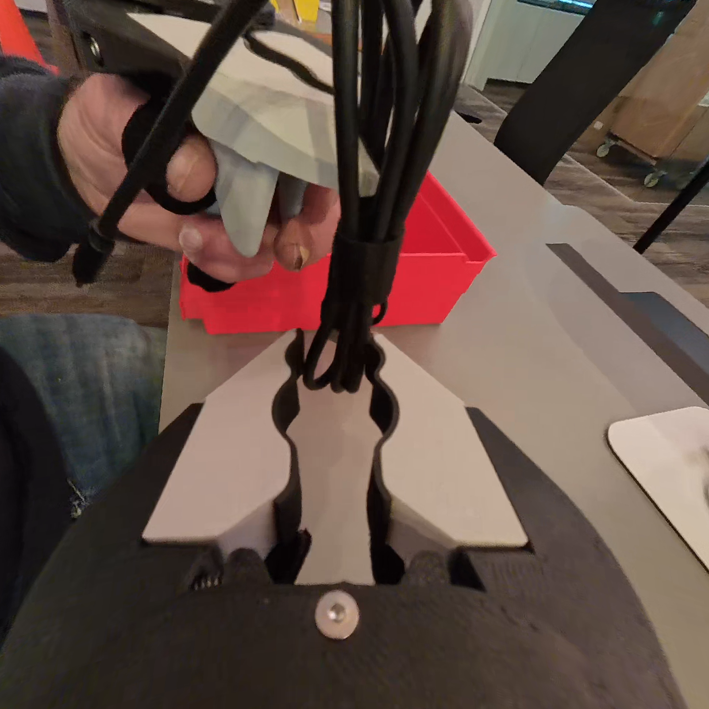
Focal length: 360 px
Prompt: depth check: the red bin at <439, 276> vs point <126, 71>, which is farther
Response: The red bin at <439, 276>.

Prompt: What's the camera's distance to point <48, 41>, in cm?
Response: 299.2 centimeters.

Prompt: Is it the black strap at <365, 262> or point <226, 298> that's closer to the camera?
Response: The black strap at <365, 262>.

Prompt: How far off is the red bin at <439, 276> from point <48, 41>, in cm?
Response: 454.7 centimeters.

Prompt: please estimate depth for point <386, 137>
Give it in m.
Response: 0.089 meters.

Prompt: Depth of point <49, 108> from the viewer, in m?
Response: 0.165 meters.

